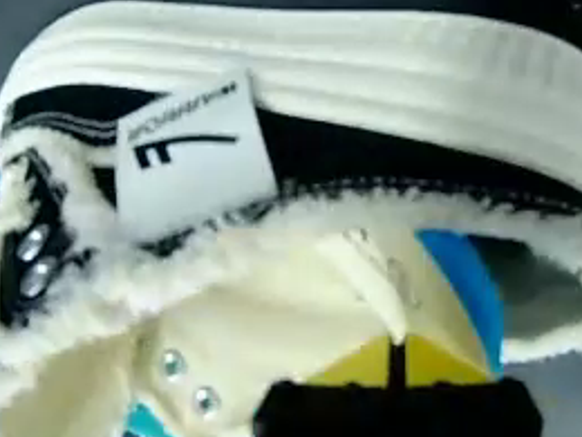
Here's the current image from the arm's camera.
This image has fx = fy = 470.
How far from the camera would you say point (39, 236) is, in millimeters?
about 111 millimeters
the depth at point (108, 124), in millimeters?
about 122 millimeters
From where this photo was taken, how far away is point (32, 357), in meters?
about 0.084 meters
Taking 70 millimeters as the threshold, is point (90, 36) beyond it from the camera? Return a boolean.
true
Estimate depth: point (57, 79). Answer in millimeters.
about 140 millimeters
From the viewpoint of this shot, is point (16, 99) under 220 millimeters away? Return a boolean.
true
